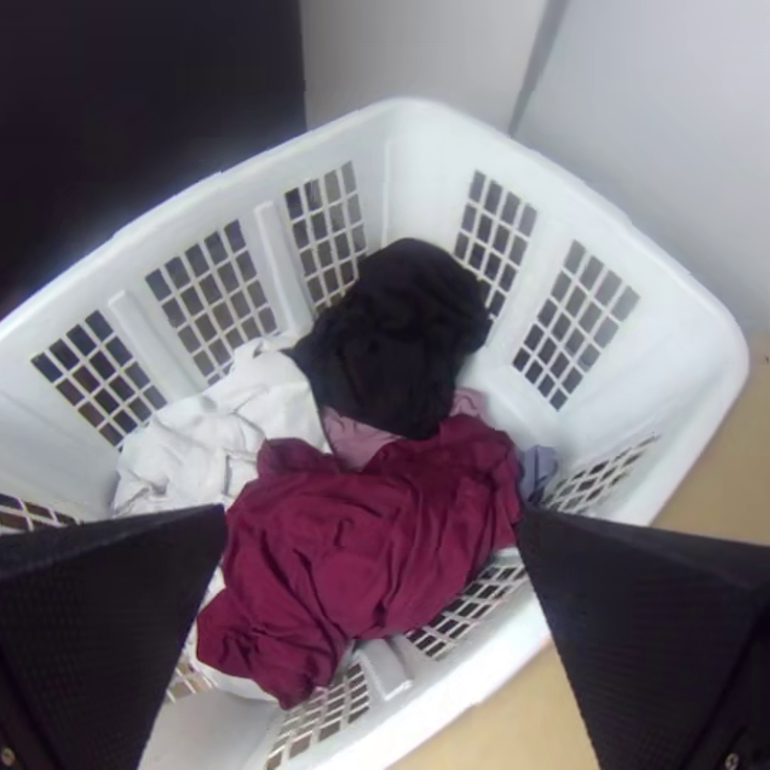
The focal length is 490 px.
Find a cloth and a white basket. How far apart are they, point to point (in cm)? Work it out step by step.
Cloth: at (391, 341), depth ~ 50.7 cm
White basket: at (605, 370), depth ~ 42.8 cm
Gap in the image plane ~ 20.3 cm
Depth gap = 50.7 - 42.8 = 7.9 cm
Straight-line distance = sqrt(gap in the image plane**2 + depth gap**2) = sqrt(20.3**2 + 7.9**2) = 21.8 cm
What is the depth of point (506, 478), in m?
0.422
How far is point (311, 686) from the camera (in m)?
0.338
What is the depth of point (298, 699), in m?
0.335
